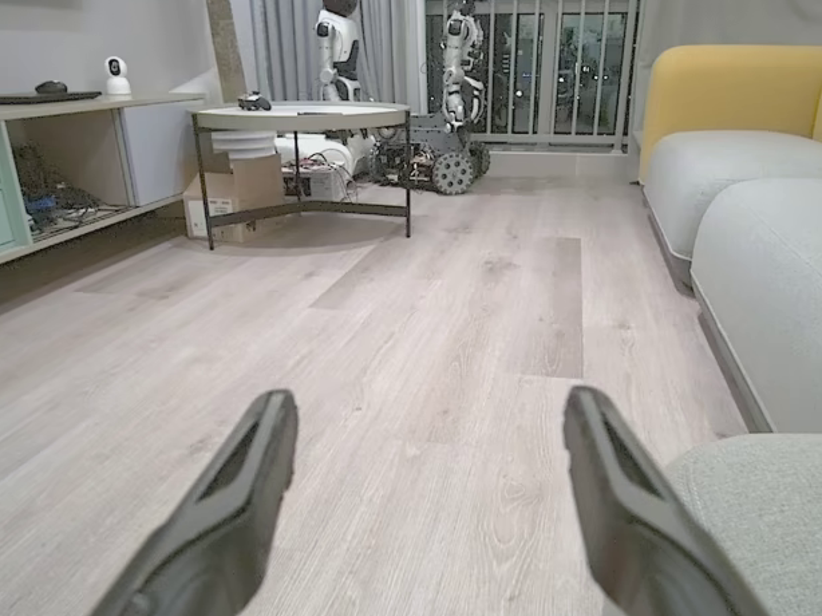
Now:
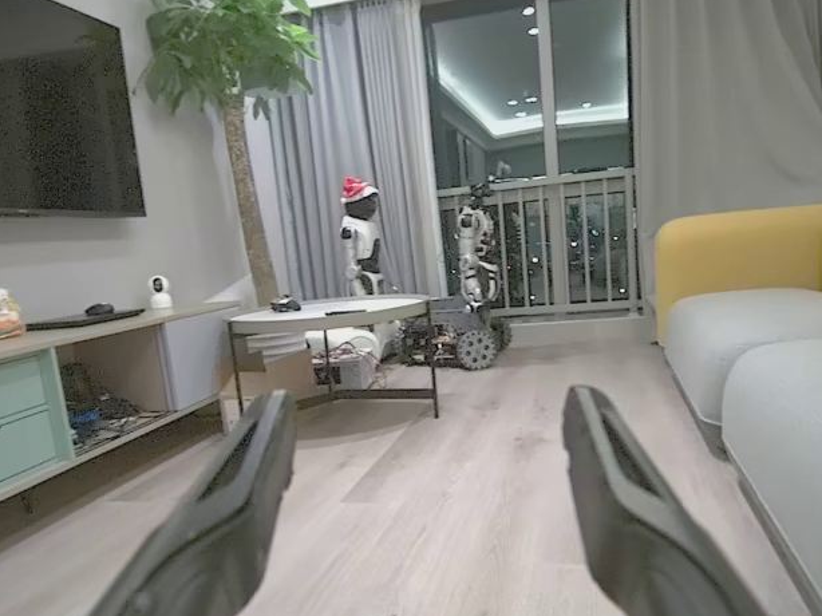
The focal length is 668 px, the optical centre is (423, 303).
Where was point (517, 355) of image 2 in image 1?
[493, 184]
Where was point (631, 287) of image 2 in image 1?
[618, 122]
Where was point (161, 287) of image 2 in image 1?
[118, 70]
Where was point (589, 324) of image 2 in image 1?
[571, 158]
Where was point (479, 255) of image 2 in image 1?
[465, 68]
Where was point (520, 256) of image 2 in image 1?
[507, 78]
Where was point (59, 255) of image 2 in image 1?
[6, 22]
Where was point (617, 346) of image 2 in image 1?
[596, 183]
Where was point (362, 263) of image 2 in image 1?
[338, 66]
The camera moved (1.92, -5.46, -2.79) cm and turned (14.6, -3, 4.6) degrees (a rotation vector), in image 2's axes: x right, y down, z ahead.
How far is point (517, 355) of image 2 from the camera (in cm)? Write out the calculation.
Match in image 1: (493, 184)
Lens distortion: small
With the camera's turn undone = (493, 184) rotated by (-14.6, 3, -4.6) degrees = (525, 349)
Disparity in x = 525 − 517 = 8 px, too small to triangulate
Estimated depth ≈ 370.0 cm
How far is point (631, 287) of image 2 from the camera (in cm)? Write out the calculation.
Match in image 1: (618, 122)
Lens distortion: small
With the camera's turn undone = (618, 122) rotated by (-14.6, 3, -4.6) degrees = (640, 279)
Disparity in x = 640 − 631 = 9 px, too small to triangulate
Estimated depth ≈ 402.9 cm
